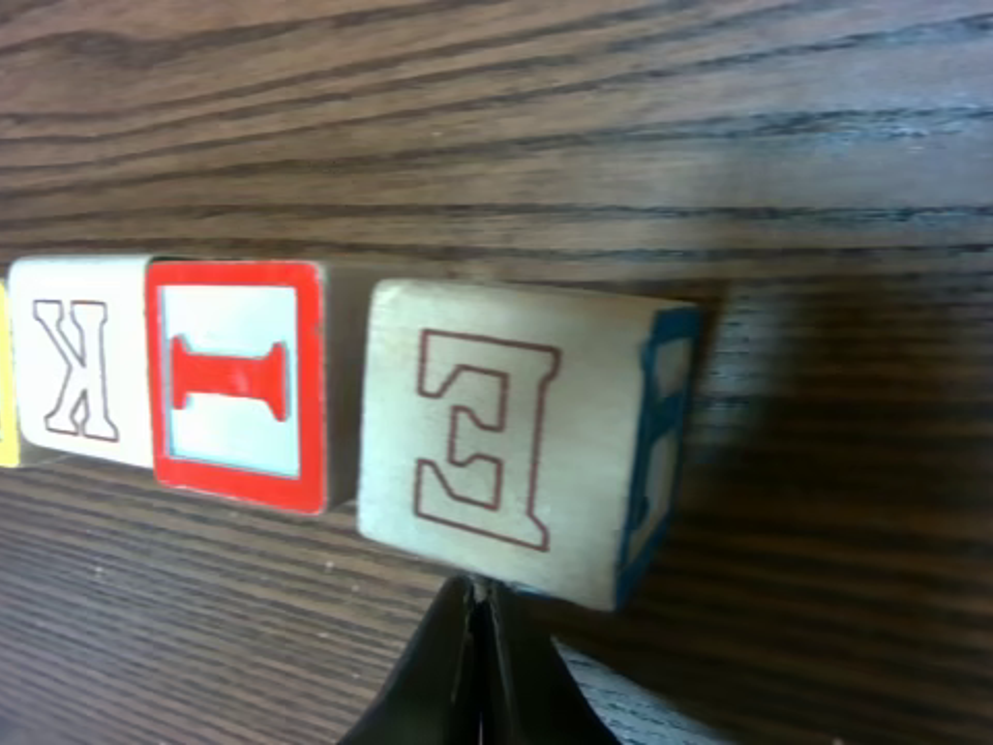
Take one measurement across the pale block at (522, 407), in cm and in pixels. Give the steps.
Physical size ~ 3.0 cm
Edges: (498, 577), (539, 288)
Size in the image = sqrt((539 - 498)**2 + (577 - 288)**2) = 292 px
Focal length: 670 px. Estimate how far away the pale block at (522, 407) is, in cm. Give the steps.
Depth = focal length * physical size / size in the image = 670 * 3.0 / 292 = 6.9 cm
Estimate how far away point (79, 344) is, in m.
0.094
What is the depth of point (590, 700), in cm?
9.9
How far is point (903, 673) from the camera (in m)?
0.081
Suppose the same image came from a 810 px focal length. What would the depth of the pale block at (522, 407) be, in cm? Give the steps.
Depth = focal length * physical size / size in the image = 810 * 3.0 / 292 = 8.3 cm
